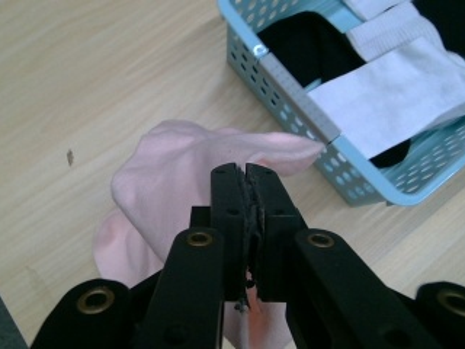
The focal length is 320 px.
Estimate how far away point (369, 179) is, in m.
0.209
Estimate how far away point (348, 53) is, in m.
0.309
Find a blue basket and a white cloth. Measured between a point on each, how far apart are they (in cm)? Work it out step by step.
Blue basket: pixel (390, 185), depth ≈ 20.7 cm
White cloth: pixel (411, 90), depth ≈ 28.9 cm
Difference in the image plane ≈ 10.8 cm
Depth difference = 28.9 − 20.7 = 8.2 cm
Distance = √(difference in the image plane² + depth difference²) = √(10.8² + 8.2²) = 13.6 cm
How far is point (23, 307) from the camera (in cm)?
26.3
